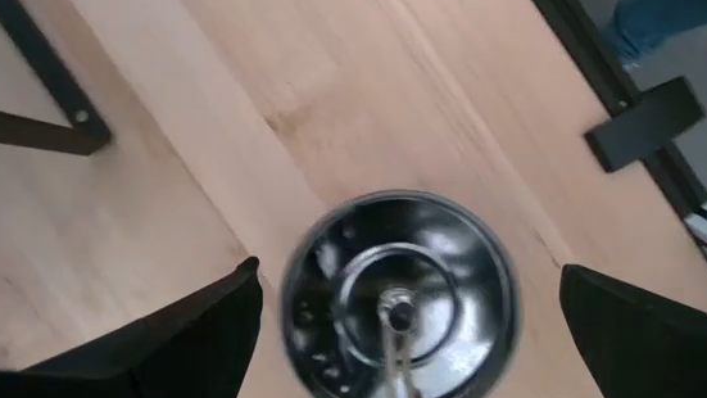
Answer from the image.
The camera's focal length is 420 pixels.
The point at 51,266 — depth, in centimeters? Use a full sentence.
The image puts the point at 51,266 at a depth of 21.9 centimetres.

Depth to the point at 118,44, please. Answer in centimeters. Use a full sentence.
The point at 118,44 sits 22.2 centimetres from the camera.

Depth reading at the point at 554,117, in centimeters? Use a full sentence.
As far as I can tell, the point at 554,117 is 21.5 centimetres from the camera.

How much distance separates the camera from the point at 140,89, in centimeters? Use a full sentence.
From the viewpoint of this photo, the point at 140,89 is 22.1 centimetres away.

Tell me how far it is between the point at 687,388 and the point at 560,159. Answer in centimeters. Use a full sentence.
A string stretched from the point at 687,388 to the point at 560,159 would measure 16.8 centimetres.

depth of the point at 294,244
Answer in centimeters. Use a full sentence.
The camera sees the point at 294,244 at a depth of 21.4 centimetres.

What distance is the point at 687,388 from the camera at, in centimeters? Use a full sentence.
The range from the camera to the point at 687,388 is 6.4 centimetres.

